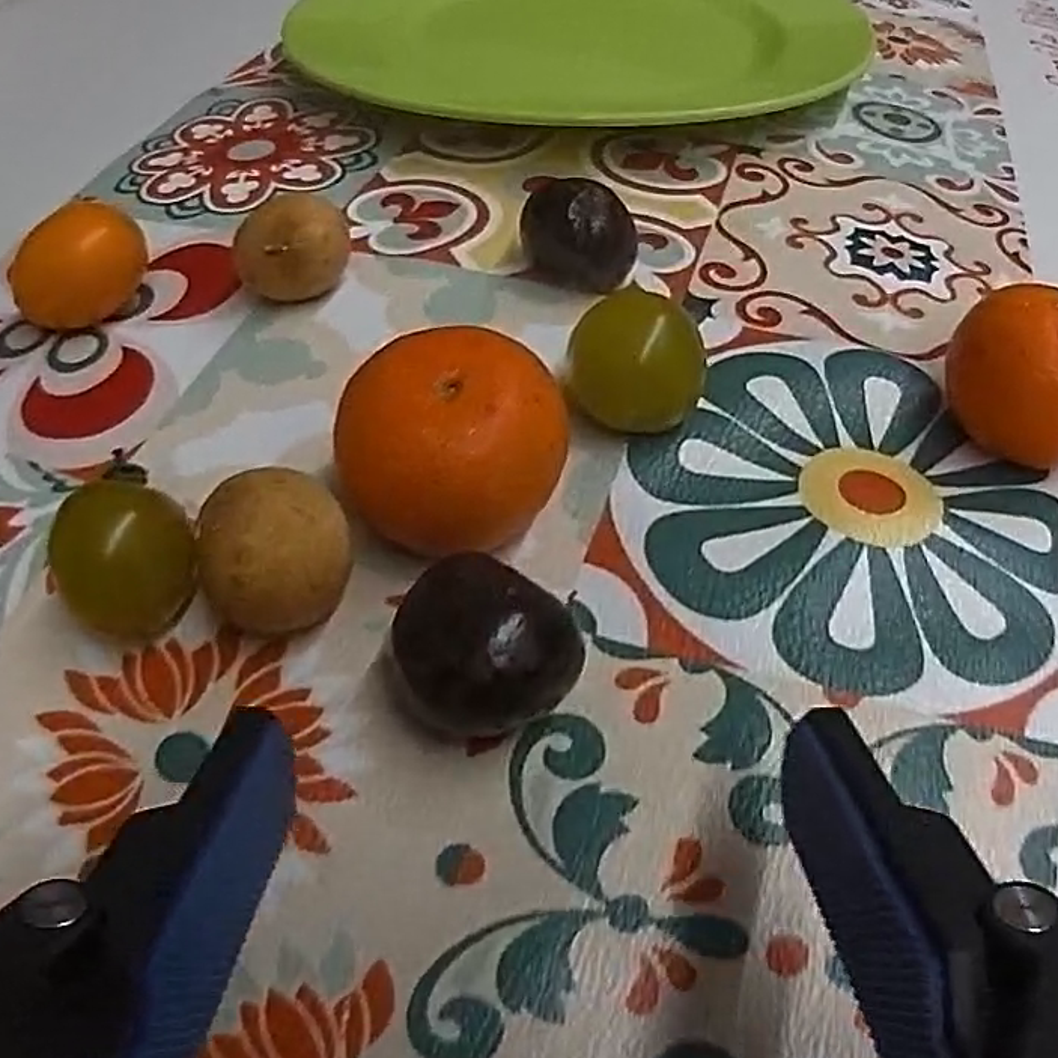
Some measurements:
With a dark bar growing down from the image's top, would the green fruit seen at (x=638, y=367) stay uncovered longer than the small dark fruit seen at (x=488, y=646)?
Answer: No
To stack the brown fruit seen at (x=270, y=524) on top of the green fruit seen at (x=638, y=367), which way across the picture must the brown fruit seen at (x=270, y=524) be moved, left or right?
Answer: Right
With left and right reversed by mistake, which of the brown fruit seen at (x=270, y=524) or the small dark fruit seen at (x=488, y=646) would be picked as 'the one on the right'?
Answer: The brown fruit
